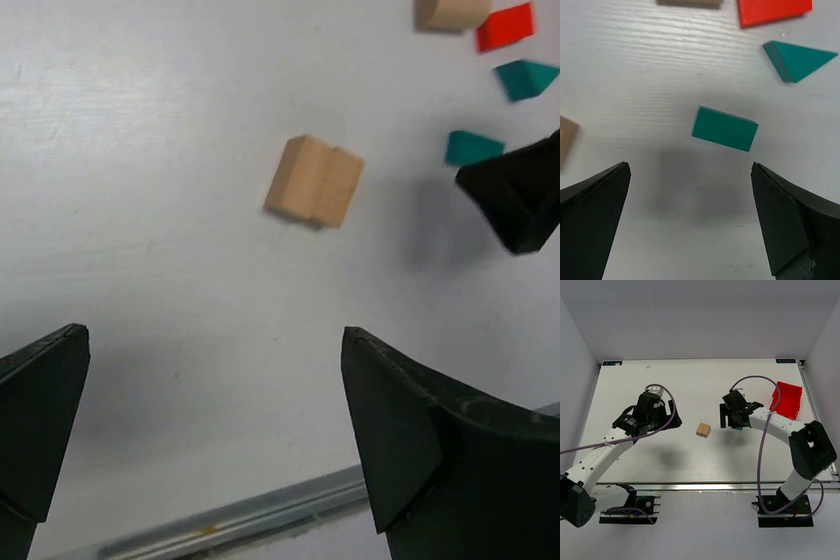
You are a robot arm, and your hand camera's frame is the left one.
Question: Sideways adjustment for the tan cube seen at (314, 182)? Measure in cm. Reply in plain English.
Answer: For the fingers to line up with the tan cube seen at (314, 182), the hand should shift 6.0 cm to the right.

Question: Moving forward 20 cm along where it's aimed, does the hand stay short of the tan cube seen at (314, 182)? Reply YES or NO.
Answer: NO

